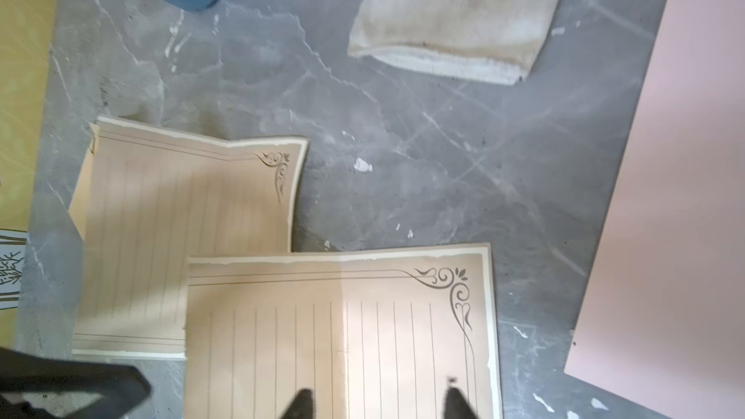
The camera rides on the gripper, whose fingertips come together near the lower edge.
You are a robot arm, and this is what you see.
Operator: How far does the hand need to go straight ahead to be even with the lined letter paper at (284, 333)?
Robot: roughly 4.6 inches
Operator: Is the gripper currently to the right of the lined letter paper at (284, 333), so that it must move left? (yes/no)
Robot: yes
